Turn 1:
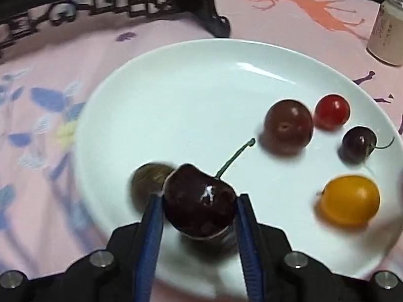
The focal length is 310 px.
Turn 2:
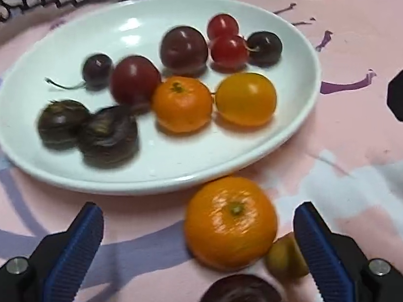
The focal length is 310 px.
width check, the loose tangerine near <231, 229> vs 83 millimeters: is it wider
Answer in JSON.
{"estimate": false}
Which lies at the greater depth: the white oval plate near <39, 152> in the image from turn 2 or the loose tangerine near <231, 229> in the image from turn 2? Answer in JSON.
{"estimate": "white oval plate"}
